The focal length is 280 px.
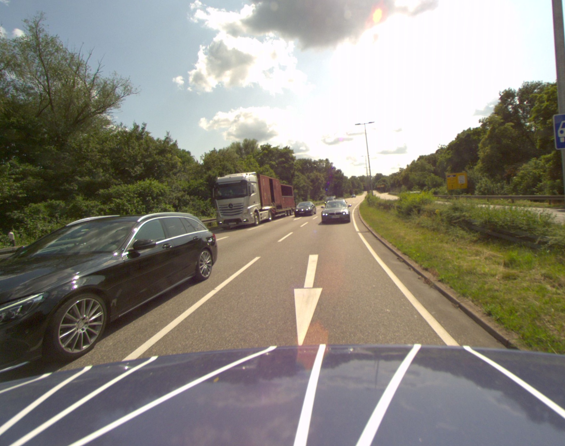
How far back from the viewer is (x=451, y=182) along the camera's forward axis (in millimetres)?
35412

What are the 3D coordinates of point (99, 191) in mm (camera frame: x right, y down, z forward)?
(-12680, -2287, 21934)

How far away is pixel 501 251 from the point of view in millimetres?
5569

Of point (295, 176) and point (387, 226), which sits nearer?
point (387, 226)

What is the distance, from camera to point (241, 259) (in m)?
8.93

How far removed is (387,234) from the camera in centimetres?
1065

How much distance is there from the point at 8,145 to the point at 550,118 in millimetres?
39051

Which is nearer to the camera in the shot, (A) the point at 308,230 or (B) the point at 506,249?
(B) the point at 506,249

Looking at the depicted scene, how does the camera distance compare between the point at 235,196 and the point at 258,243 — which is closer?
the point at 258,243

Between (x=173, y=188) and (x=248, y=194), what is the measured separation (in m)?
8.27

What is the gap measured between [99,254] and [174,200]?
20317mm

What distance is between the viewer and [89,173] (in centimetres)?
2412

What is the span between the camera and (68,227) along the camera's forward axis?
17969 millimetres

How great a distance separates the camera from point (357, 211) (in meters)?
28.6

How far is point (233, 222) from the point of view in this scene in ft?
64.4

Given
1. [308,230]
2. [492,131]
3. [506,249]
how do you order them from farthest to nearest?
[492,131] → [308,230] → [506,249]

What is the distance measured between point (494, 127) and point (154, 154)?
42.7m

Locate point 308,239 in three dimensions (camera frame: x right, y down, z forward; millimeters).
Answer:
(1186, 680, 11924)

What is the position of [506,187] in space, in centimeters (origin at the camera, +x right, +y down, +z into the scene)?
(2304, -356, 2554)

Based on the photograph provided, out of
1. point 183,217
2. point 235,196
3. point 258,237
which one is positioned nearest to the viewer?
point 258,237

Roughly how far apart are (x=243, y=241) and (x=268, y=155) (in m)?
48.6

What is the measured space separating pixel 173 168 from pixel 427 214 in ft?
79.5

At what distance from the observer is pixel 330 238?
11914mm
